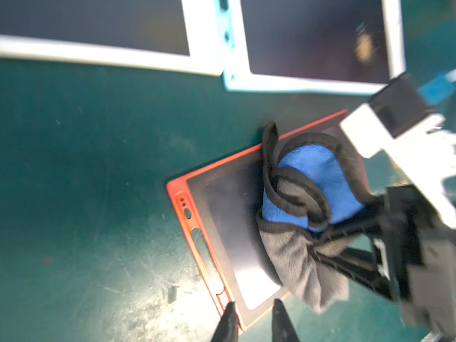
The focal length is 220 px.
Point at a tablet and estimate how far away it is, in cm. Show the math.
Position in the image: (216, 196)
Opposite edges: (212, 164), (268, 311)
Size in the image = √((268 - 212)² + (311 - 164)²) = 157 px
Physical size ≈ 14.1 cm
Distance from the camera = focal length · physical size / size in the image = 220 · 14.1 / 157 = 19.8 cm
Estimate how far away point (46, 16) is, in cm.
13.4
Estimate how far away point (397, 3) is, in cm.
29.7
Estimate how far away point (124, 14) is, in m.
0.153
